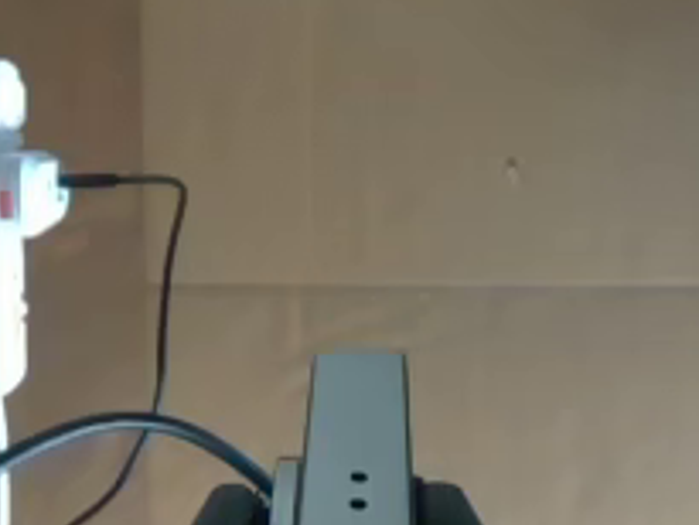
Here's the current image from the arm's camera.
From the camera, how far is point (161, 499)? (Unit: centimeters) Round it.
114
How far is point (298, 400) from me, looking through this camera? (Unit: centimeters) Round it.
112
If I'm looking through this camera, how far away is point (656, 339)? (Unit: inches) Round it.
42
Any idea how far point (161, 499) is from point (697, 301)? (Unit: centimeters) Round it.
56
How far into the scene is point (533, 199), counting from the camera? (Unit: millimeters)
1061
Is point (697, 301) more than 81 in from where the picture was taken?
nope
